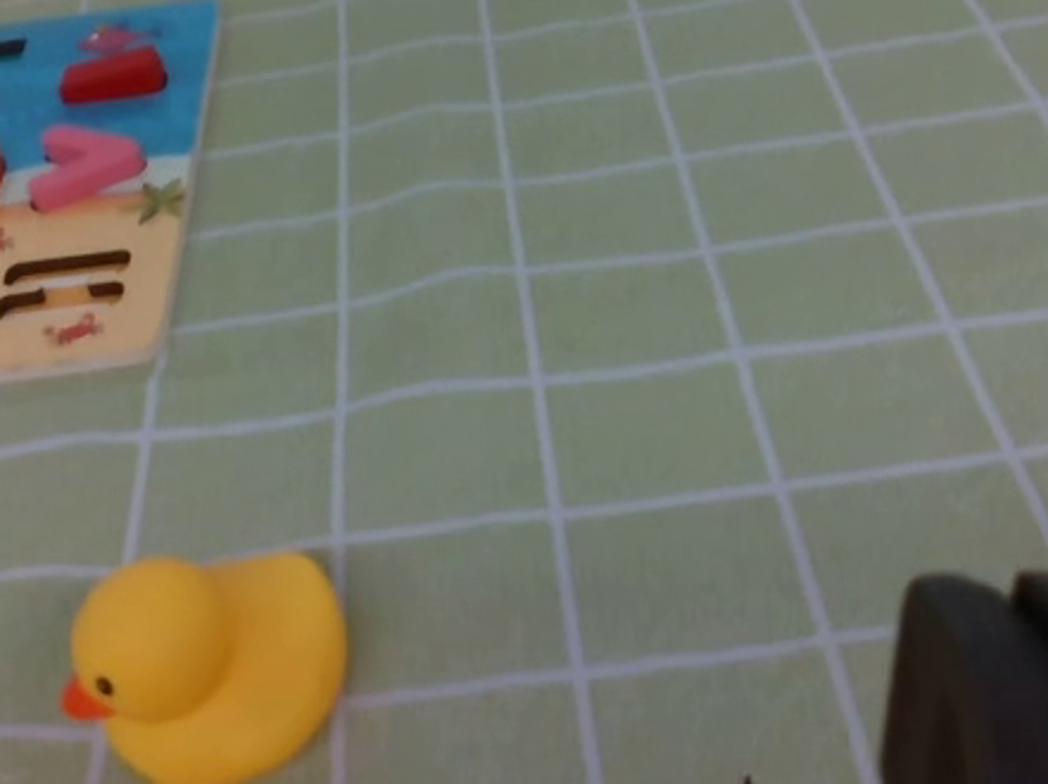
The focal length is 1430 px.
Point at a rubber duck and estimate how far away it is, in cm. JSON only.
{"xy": [210, 664], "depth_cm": 27.3}
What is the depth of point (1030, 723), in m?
0.089
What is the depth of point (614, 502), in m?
0.313
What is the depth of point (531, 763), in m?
0.272
